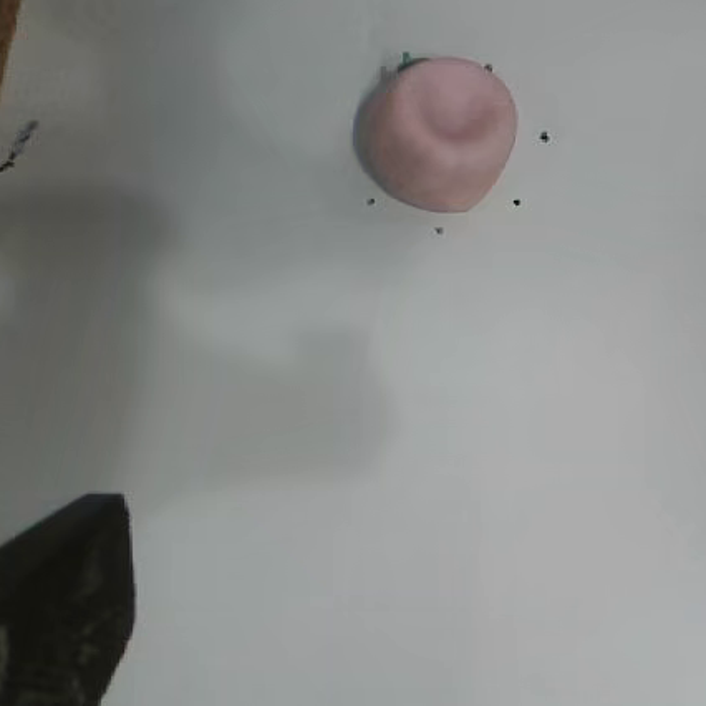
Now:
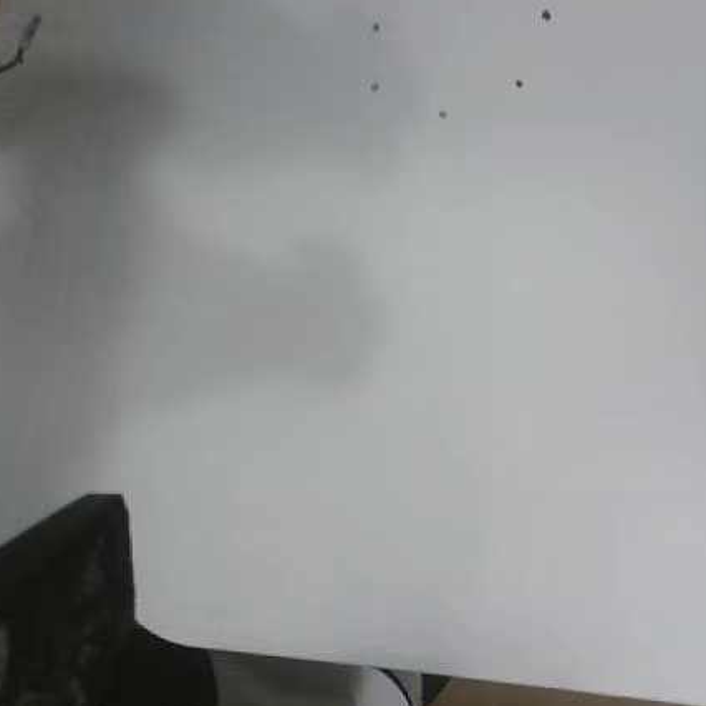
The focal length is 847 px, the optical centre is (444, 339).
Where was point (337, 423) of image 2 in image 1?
[353, 631]
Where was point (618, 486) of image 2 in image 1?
out of view
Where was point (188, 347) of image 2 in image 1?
[178, 535]
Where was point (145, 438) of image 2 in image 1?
[139, 647]
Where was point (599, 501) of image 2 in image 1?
out of view
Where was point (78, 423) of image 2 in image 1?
hidden
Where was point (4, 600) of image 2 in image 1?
on the gripper
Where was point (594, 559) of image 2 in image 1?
out of view
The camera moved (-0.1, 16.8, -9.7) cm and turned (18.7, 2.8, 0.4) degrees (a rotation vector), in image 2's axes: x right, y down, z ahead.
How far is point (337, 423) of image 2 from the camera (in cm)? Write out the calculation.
In image 1: (353, 631)
Lens distortion: small
With the camera's turn undone = (353, 631) rotated by (-18.7, -2.8, -0.4) degrees = (292, 999)
Parallax in y = 999 − 423 = 576 px
Pixels from centre = 999 − 339 = 660 px
Depth = (focal length × move down − pixels from centre × move ahead) ÷ parallax = (847 × 16.8 − 660 × (-9.7)) ÷ 576 = (14229.6 − (-6402)) ÷ 576 = 20631.6 ÷ 576 = 35.8 cm
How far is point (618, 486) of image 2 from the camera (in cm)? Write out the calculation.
In image 1: out of view, so can't triangulate
Estimated depth ≈ 35.3 cm
